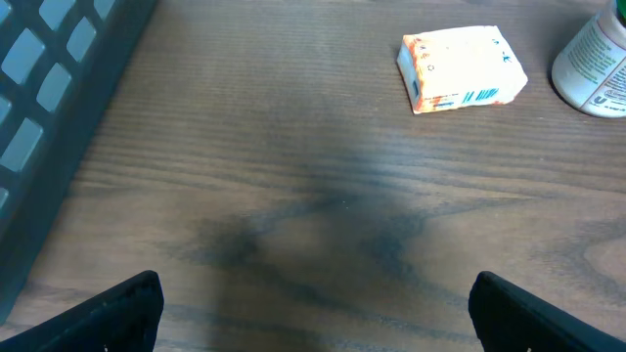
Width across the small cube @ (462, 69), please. 7.6 centimeters
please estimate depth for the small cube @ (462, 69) 20.8 centimeters
